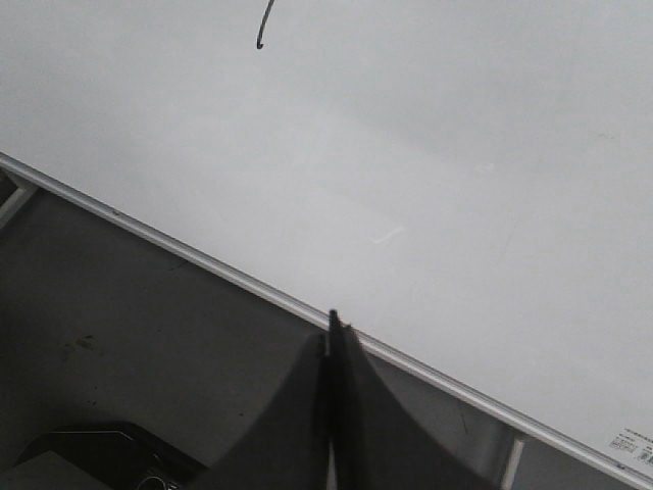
The range from the camera to the point at (126, 76) is 0.447 metres.
The range from the camera to the point at (73, 396) is 1.126 metres.
The range from the camera to the point at (179, 275) is 1.257 metres.
The range from the camera to the point at (484, 153) is 0.357 metres.
The range from the camera to the point at (108, 169) is 0.504 metres.
The range from the camera to the point at (214, 425) is 1.111 metres.
